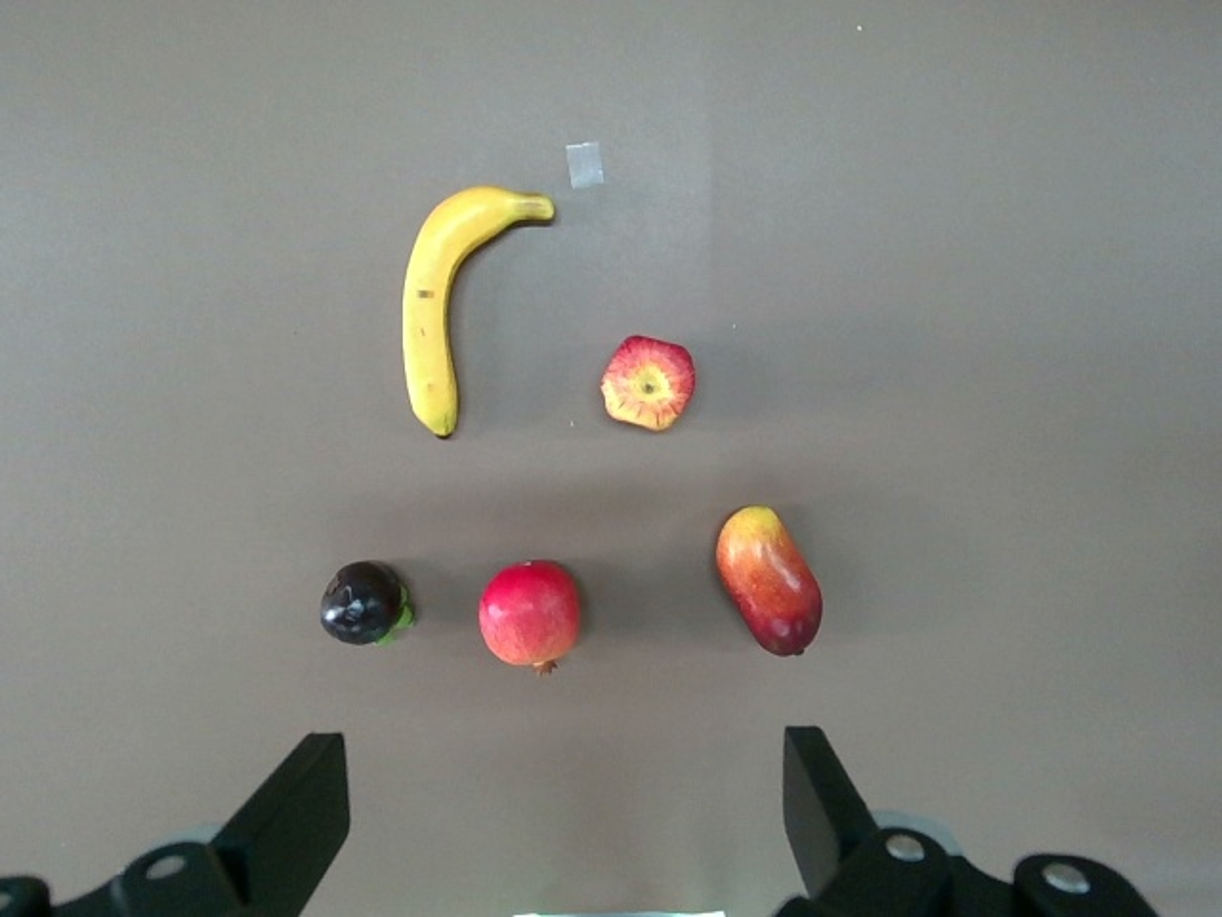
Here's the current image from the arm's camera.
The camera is 57 cm above the work surface.
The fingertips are 42 cm off the work surface.
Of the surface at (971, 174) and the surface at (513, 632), the surface at (513, 632) is higher.
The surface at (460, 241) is 3 cm above the work surface.
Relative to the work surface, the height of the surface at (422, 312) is 4 cm.
